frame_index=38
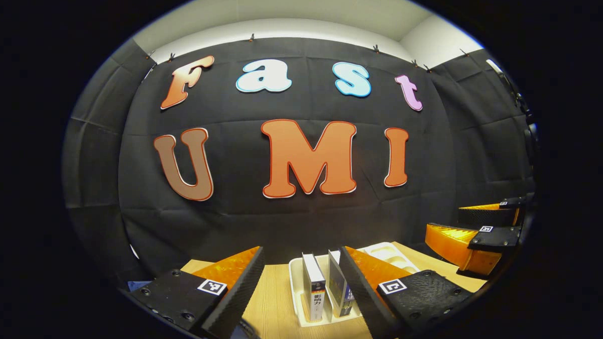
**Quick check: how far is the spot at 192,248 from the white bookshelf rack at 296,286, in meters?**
0.544 meters

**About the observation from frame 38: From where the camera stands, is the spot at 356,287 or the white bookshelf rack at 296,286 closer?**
The spot at 356,287

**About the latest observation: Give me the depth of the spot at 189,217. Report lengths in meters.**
0.539 meters

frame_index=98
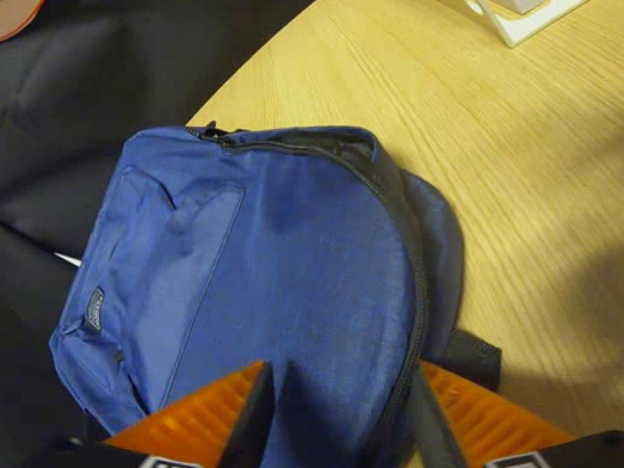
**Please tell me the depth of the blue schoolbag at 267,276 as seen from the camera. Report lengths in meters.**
0.190 meters

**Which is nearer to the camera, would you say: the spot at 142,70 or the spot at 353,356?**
The spot at 353,356

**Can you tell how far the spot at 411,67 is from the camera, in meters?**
0.308 meters

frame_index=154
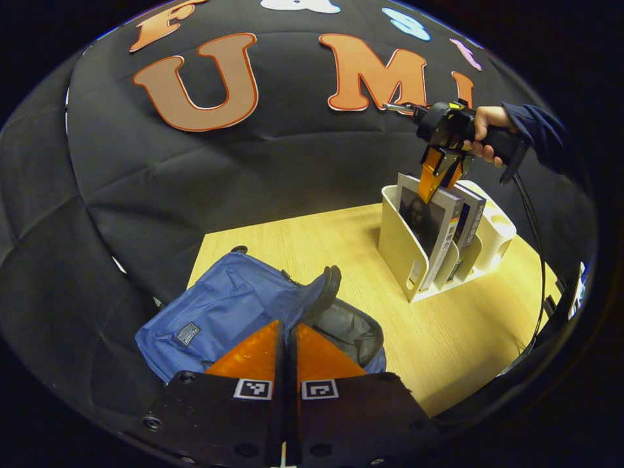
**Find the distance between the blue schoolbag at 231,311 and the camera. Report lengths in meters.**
0.313 meters

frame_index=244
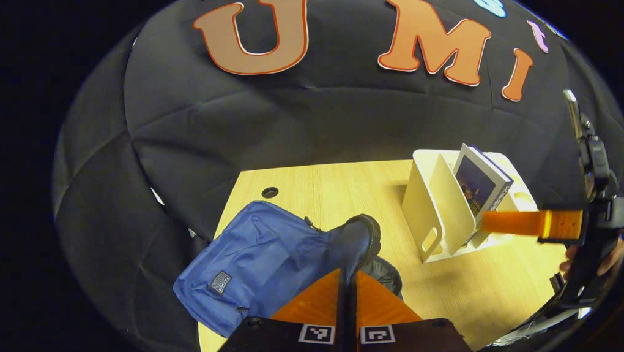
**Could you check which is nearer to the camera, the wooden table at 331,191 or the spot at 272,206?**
The spot at 272,206

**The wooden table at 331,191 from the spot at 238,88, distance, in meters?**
0.449 meters

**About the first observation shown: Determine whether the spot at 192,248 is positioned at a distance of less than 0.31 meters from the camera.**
No

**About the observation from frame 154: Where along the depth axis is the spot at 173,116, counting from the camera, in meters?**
0.367 meters

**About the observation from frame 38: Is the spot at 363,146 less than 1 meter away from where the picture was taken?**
Yes

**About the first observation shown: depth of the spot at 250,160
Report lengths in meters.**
0.549 meters

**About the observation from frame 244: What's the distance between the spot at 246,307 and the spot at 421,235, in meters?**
0.409 meters

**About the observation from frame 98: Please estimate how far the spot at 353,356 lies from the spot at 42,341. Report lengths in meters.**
0.722 meters

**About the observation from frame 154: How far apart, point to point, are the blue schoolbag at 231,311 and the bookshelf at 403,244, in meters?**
0.373 meters

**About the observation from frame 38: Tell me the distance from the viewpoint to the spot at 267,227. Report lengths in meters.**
0.587 meters

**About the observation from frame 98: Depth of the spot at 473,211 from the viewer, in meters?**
0.212 meters

